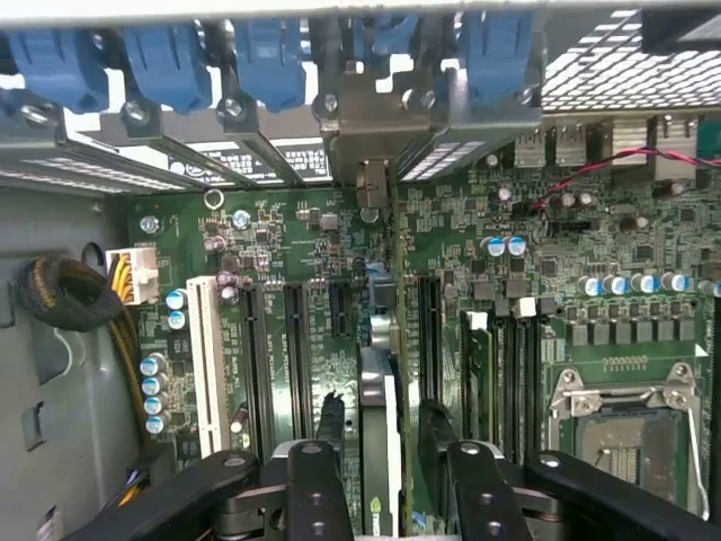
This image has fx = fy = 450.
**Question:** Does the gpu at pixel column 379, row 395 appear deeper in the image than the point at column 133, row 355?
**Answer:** No.

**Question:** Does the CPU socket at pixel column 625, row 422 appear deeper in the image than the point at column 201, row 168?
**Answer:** Yes.

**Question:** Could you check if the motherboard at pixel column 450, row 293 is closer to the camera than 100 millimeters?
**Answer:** No.

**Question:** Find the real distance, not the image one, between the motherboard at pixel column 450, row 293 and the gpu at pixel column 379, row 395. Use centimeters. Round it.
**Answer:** 8 centimeters.

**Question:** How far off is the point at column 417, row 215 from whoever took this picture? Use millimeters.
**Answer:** 204 millimeters.

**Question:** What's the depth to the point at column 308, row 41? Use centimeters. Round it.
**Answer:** 9 centimeters.

